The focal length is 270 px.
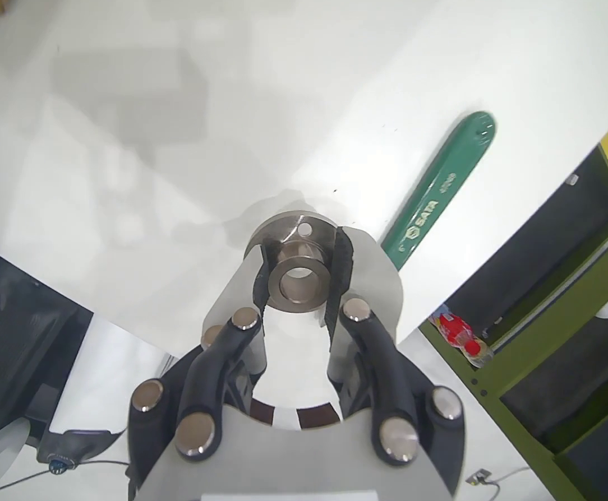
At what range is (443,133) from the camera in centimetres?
15.0

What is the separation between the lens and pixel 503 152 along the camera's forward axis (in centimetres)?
15.7

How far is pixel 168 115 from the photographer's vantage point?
0.14 metres

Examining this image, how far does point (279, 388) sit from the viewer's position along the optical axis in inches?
7.82

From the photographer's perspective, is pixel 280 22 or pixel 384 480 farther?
pixel 280 22

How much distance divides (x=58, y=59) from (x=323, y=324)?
0.20 m

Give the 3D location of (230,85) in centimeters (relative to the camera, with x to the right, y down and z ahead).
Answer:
(-3.8, -8.2, 13.3)

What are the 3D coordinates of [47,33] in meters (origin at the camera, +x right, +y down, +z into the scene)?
(-0.124, -0.105, 0.116)

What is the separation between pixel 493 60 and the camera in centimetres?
14.0

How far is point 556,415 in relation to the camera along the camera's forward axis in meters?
0.57

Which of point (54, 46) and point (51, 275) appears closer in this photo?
point (54, 46)

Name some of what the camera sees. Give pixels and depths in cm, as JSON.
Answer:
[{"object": "green wrench", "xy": [442, 177], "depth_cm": 14.4}, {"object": "metal flanged bushing", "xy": [286, 232], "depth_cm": 12.6}]

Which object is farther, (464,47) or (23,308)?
(23,308)

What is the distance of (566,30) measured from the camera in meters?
0.14

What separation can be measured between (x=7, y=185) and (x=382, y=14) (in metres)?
0.22

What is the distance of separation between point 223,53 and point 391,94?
88mm

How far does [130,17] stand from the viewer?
0.12 meters

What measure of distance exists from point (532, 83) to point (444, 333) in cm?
64.8
